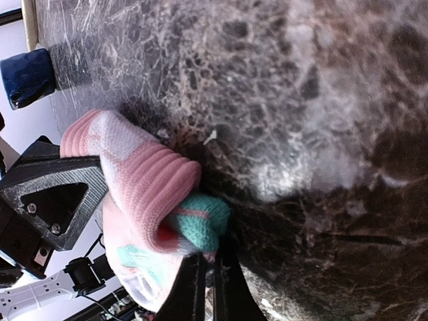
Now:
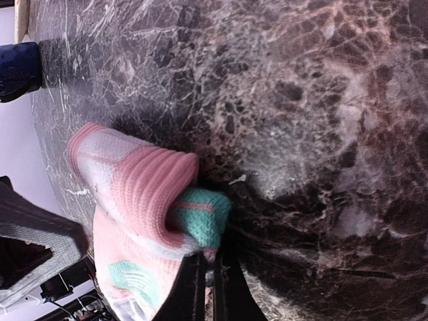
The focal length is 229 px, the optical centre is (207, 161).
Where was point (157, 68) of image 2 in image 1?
[132, 44]
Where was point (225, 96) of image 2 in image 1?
[184, 53]
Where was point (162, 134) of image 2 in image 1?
[145, 106]
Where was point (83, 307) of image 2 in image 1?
[119, 301]
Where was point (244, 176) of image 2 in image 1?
[214, 132]
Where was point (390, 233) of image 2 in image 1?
[384, 181]
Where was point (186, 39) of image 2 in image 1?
[147, 9]
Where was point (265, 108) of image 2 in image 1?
[218, 54]
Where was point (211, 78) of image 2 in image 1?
[171, 39]
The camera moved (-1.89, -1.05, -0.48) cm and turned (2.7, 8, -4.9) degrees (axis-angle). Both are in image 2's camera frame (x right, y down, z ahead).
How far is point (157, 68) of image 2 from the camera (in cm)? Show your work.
In image 1: (132, 44)
Lens distortion: too large to triangulate
Estimated depth ≈ 8.7 cm
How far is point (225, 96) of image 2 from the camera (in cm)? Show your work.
In image 1: (184, 53)
Lens distortion: too large to triangulate
Estimated depth ≈ 6.9 cm
